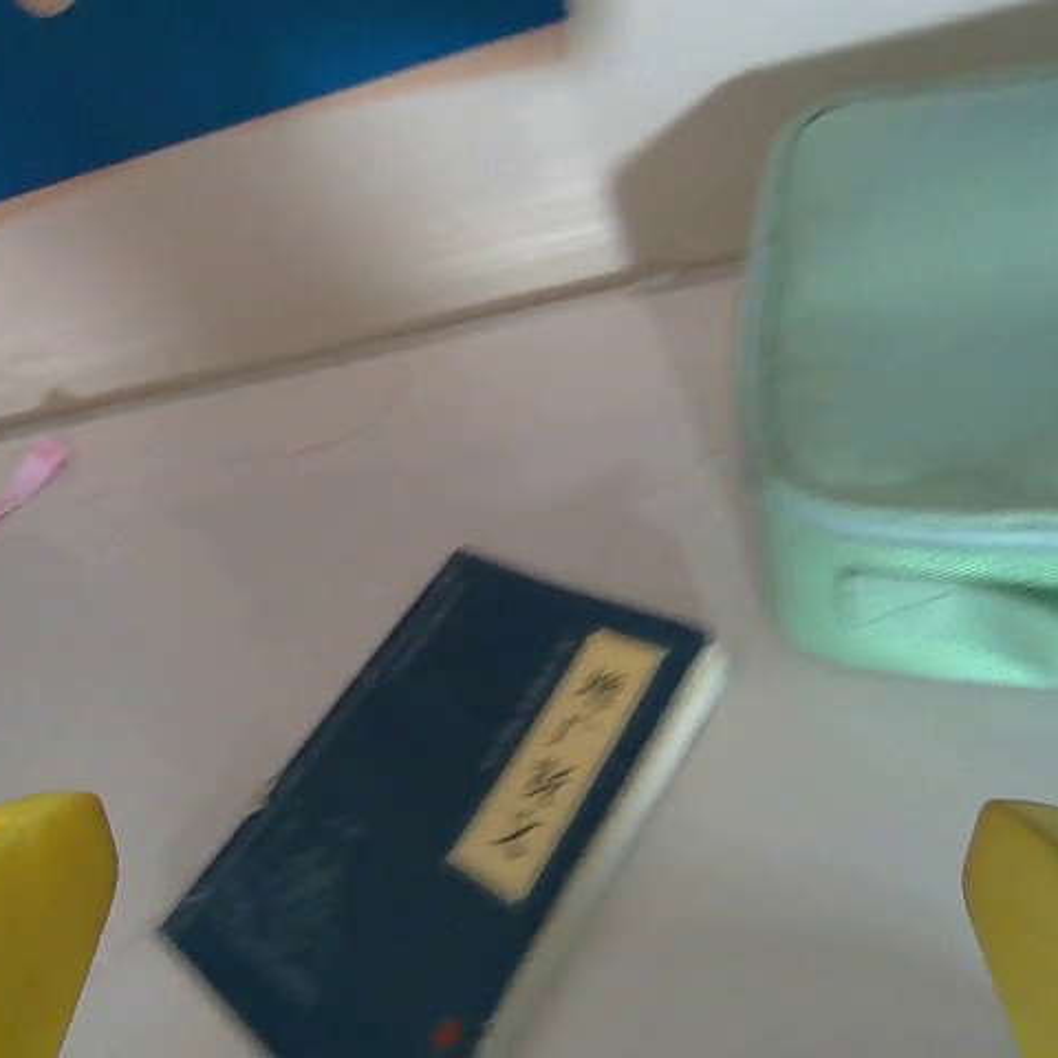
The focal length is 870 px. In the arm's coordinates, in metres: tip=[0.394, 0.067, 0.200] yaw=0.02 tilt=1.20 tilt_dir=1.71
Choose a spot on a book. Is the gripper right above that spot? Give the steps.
Book: at (389, 913)
Spot straight below the gripper: below the image
Offset right in the image ≈ -0.104 m
Offset up in the image ≈ 0.052 m
Image right, in the arm's axes = (cos(yaw), sin(yaw)) = (cos(0.02), sin(0.02)) = (1.000, 0.020)
Image up, in the arm's axes = (-sin(yaw), cos(yaw)) = (-0.020, 1.000)
Move = offset right * image right + offset up * image up = -0.104 * (1.000, 0.020) + 0.052 * (-0.020, 1.000) = (-0.105, 0.050) m
New position = tip + move = (0.394, 0.067) + (-0.105, 0.050) = (0.289, 0.117) m
Length of the move = sqrt((-0.105)^2 + 0.050^2) = 0.116 m
Lined up (within 0.02 m)? 0.116 >= 0.02, so no
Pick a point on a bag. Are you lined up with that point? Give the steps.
Bag: at (990, 307)
Spot straight below the gripper: below the image
Offset right in the image ≈ 0.113 m
Offset up in the image ≈ 0.185 m
Image right, in the arm's axes = (cos(yaw), sin(yaw)) = (cos(0.02), sin(0.02)) = (1.000, 0.020)
Image up, in the arm's axes = (-sin(yaw), cos(yaw)) = (-0.020, 1.000)
Move = offset right * image right + offset up * image up = 0.113 * (1.000, 0.020) + 0.185 * (-0.020, 1.000) = (0.109, 0.187) m
New position = tip + move = (0.394, 0.067) + (0.109, 0.187) = (0.503, 0.254) m
Length of the move = sqrt(0.109^2 + 0.187^2) = 0.216 m
Lined up (within 0.02 m)? 0.216 >= 0.02, so no
